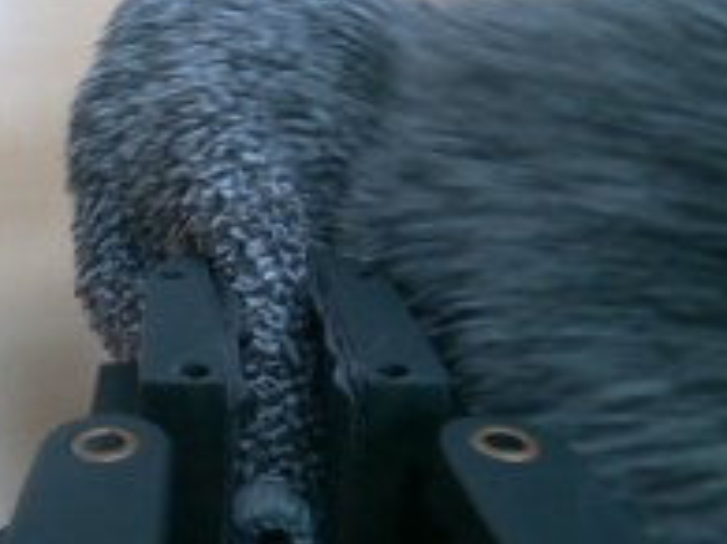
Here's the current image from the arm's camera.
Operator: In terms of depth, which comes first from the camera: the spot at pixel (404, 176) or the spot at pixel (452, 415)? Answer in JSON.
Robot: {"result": "spot at pixel (452, 415)"}
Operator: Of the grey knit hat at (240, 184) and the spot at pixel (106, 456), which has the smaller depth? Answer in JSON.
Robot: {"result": "spot at pixel (106, 456)"}
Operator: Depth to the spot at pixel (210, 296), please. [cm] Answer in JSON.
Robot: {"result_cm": 10}
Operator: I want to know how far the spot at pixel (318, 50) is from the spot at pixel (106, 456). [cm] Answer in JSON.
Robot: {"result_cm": 8}
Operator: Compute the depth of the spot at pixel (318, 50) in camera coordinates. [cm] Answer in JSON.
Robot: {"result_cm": 13}
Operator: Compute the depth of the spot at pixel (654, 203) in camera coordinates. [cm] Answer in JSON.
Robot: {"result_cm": 11}
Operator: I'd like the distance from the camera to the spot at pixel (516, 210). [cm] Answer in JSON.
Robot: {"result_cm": 11}
